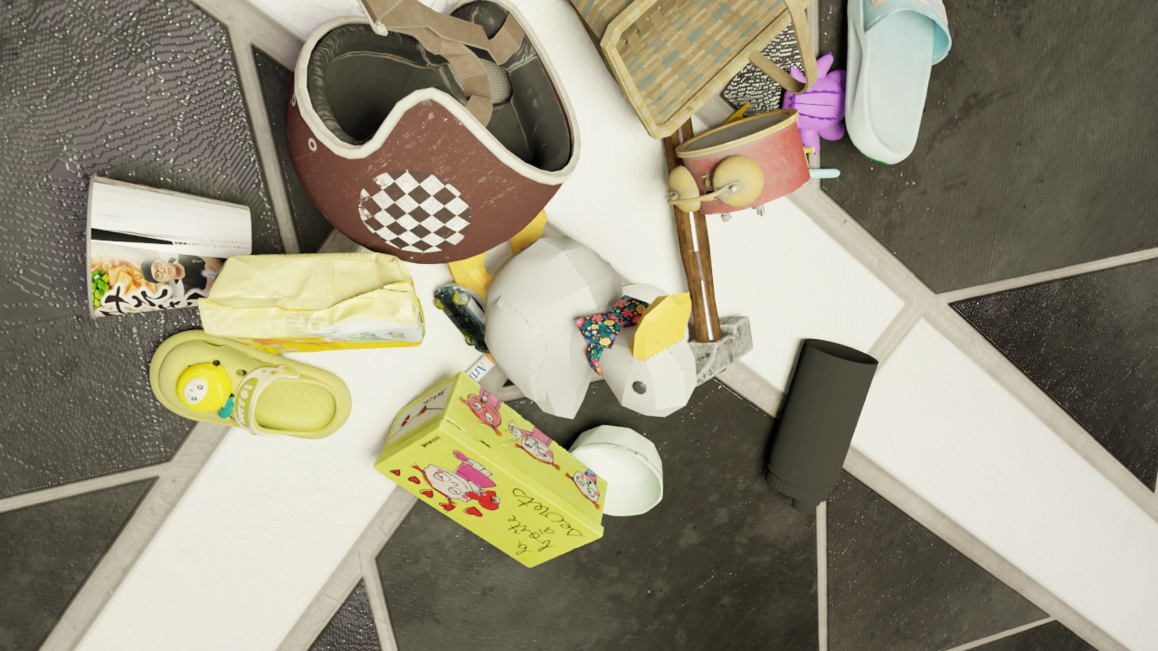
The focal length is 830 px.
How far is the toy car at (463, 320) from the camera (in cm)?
85.5
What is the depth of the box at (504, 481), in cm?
86.7
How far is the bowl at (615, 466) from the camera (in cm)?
92.9
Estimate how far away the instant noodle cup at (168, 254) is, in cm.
72.7
